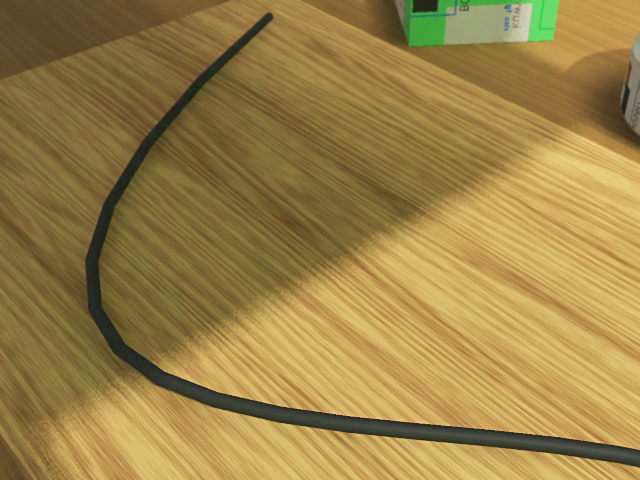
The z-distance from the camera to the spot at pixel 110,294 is 0.29 meters.
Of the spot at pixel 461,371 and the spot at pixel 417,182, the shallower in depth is the spot at pixel 461,371.
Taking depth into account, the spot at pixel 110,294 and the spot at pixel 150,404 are 0.05 meters apart.
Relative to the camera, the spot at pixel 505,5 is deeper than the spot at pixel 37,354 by 0.16 meters.
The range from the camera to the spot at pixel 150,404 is 0.25 meters.
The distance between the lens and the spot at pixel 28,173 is 0.34 meters.
